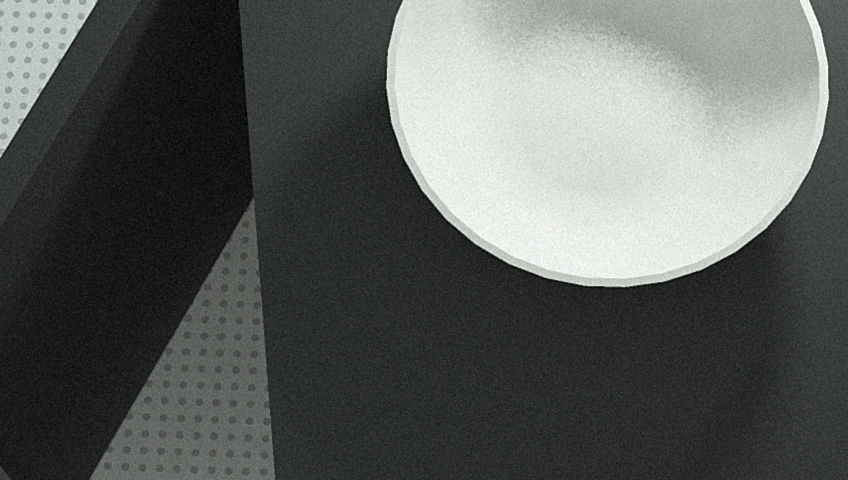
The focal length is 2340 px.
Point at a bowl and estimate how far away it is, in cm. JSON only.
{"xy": [608, 126], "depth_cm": 85.1}
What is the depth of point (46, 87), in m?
0.86
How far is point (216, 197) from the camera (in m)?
1.12
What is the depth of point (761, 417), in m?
0.82
